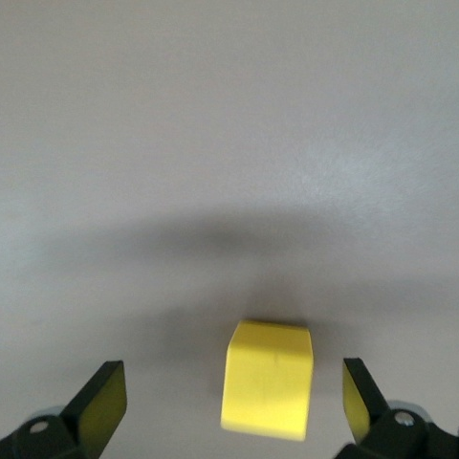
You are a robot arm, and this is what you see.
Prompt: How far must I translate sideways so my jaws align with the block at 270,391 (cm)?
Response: right 1.8 cm

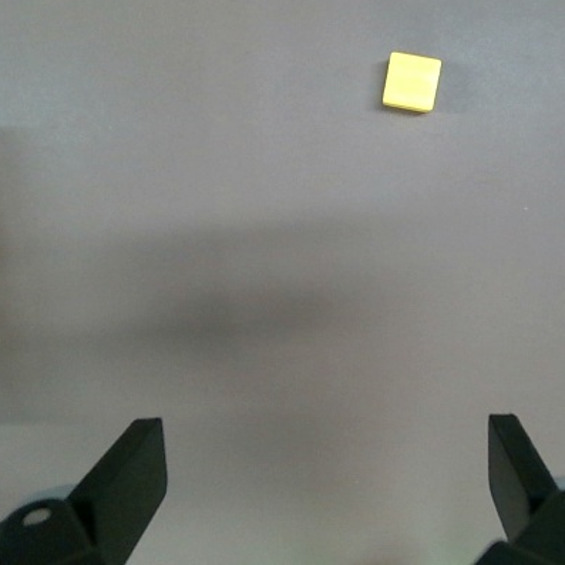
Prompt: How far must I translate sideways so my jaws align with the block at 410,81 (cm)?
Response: right 6.0 cm

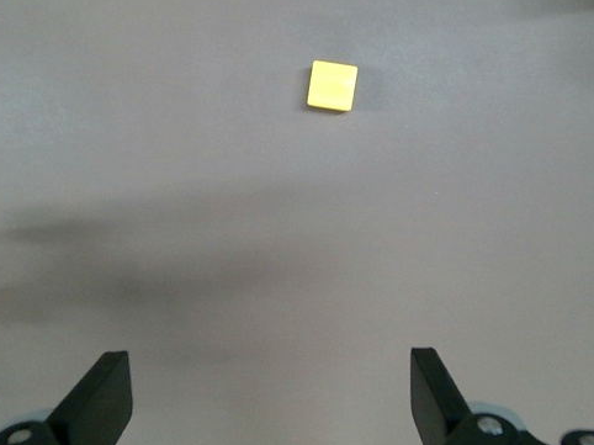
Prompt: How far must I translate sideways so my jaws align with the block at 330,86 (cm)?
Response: right 4.6 cm

